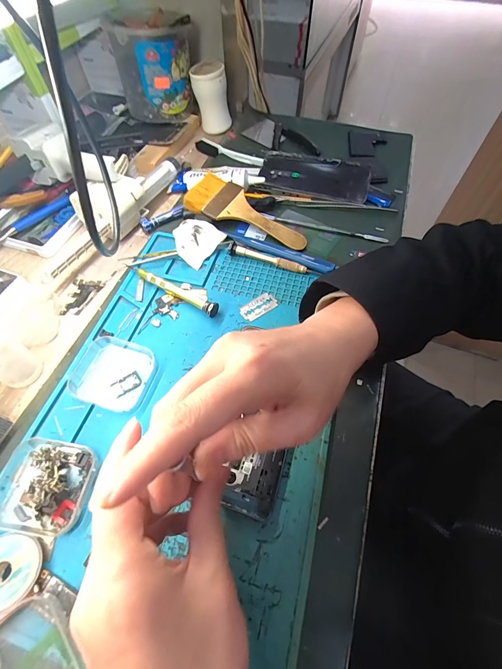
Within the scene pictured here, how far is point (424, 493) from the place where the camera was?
1.160 feet

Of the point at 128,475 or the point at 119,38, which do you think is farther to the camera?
the point at 119,38

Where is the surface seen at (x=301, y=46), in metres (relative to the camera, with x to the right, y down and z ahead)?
(0.153, -0.877, 0.947)

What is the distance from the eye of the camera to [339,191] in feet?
1.386

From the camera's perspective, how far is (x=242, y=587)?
0.697 feet

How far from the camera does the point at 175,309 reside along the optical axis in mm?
334

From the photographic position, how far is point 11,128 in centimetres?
46.9

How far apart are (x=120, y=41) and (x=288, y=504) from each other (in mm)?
597

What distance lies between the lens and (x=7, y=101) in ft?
1.411

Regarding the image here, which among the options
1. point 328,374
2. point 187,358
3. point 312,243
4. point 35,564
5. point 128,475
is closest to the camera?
point 128,475

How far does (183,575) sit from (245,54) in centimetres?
62.0

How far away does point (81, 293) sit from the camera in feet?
1.151

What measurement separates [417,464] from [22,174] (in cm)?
63.7

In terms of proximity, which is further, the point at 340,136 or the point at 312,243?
the point at 340,136

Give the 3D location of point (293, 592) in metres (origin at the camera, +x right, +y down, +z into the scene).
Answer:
(0.029, 0.174, 0.210)

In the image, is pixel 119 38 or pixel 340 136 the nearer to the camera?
pixel 119 38

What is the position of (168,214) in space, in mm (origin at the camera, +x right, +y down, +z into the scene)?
(-106, -156, 403)

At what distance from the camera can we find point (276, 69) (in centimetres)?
97.2

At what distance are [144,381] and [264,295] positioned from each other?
15.4cm

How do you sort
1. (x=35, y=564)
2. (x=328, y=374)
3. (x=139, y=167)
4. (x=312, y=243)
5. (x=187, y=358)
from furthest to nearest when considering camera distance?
(x=139, y=167)
(x=312, y=243)
(x=187, y=358)
(x=35, y=564)
(x=328, y=374)

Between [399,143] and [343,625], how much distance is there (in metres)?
0.602

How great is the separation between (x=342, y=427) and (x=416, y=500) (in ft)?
0.575

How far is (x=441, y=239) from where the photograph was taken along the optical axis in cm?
29.0
